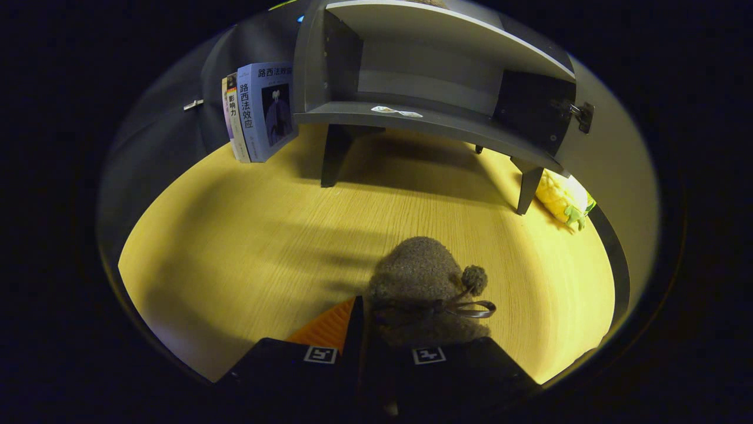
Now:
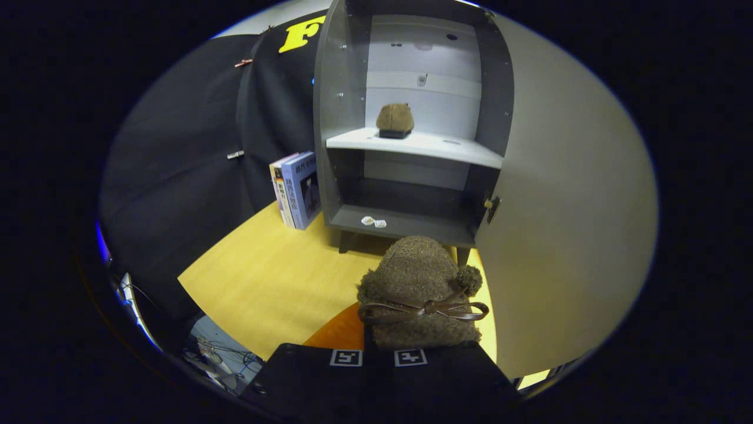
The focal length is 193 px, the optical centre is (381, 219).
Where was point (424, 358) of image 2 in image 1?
on the gripper
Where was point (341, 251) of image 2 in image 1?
[325, 184]
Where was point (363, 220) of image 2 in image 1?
[375, 109]
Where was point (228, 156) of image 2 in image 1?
[184, 108]
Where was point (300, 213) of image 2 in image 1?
[257, 135]
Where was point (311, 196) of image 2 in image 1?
[277, 115]
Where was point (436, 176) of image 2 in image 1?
[458, 93]
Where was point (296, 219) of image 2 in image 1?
[250, 144]
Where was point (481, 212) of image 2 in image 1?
[554, 124]
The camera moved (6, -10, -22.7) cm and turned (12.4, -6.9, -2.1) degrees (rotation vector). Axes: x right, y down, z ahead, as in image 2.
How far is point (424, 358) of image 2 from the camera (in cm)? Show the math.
Match in image 1: it moves with the camera, so can't triangulate
Depth by eye ≈ 6.2 cm
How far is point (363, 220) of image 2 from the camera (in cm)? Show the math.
Match in image 1: (375, 109)
Lens distortion: too large to triangulate
Depth by eye ≈ 43.7 cm
